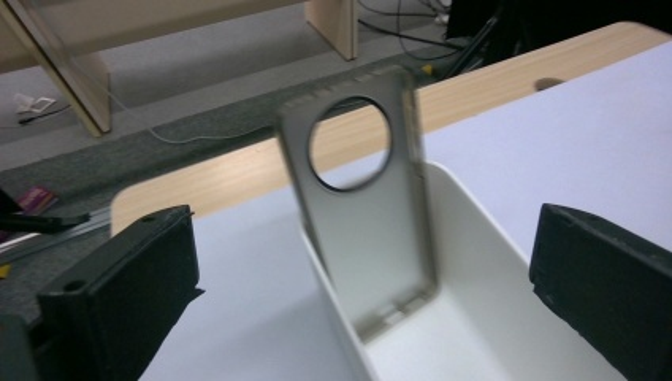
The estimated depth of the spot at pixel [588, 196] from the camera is 31.2 cm.
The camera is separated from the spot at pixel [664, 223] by 29.1 cm.
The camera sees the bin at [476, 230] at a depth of 19.4 cm.
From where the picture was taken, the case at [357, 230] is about 19.8 cm away.
